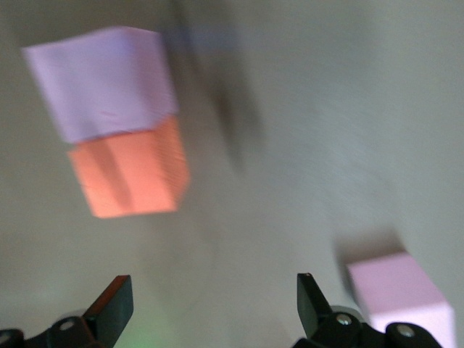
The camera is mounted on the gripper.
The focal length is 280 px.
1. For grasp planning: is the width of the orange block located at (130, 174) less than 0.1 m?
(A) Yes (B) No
A
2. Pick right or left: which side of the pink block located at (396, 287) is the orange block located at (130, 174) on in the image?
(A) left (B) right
A
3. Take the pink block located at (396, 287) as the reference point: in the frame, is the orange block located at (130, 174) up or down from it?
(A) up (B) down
A
